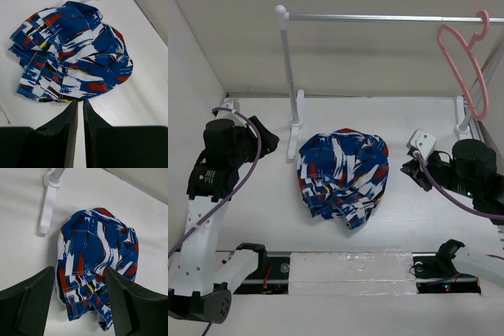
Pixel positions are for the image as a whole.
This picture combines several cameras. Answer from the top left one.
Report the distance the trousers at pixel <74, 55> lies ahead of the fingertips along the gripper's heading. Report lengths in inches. About 10.8 inches.
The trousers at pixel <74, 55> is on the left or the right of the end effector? Left.
